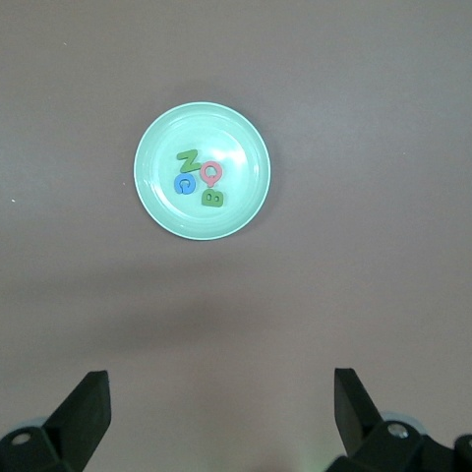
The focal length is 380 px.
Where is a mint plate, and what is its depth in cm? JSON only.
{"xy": [162, 207], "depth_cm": 57.3}
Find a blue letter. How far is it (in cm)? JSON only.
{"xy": [184, 184], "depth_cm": 57.4}
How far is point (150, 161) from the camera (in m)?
0.566
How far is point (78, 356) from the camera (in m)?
0.616
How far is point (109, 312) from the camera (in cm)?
60.7
